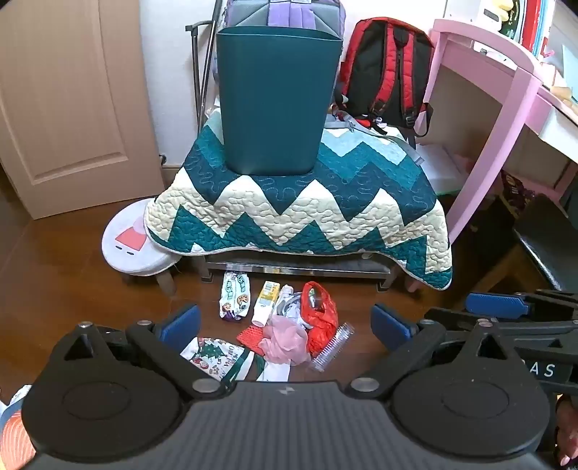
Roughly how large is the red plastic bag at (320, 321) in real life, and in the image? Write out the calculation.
Actual size ≈ 18.3 cm
Endpoints: (312, 281), (325, 346)
Size in the image = √((325 − 312)² + (346 − 281)²) = 66 px
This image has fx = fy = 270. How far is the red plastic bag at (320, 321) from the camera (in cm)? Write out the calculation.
Depth = focal length × actual size ÷ size in the image = 270 × 18.3 ÷ 66 = 74.9 cm
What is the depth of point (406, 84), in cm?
66.1
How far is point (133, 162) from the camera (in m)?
0.898
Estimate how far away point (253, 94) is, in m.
0.407
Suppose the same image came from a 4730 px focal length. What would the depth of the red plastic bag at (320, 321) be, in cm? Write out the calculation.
Depth = focal length × actual size ÷ size in the image = 4730 × 18.3 ÷ 66 = 1311.5 cm
